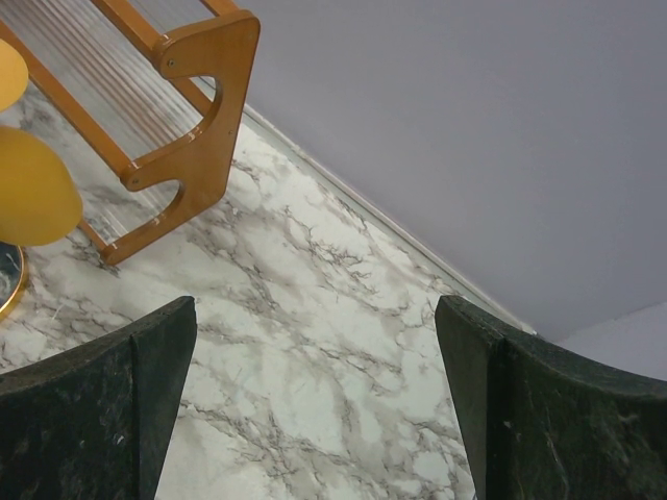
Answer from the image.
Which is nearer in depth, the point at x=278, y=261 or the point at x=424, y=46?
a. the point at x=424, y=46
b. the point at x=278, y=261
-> a
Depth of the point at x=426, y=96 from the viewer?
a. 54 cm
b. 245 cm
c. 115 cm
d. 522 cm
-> a
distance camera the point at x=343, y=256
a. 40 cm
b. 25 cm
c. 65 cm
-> c
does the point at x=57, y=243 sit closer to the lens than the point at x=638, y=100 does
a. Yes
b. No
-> b
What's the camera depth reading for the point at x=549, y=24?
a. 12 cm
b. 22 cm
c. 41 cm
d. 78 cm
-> c
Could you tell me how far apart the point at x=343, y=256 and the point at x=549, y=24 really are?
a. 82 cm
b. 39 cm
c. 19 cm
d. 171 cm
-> b
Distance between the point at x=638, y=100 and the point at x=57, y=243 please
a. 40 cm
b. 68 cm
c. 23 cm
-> b
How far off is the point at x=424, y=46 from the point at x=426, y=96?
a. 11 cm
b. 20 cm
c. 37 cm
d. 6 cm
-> d
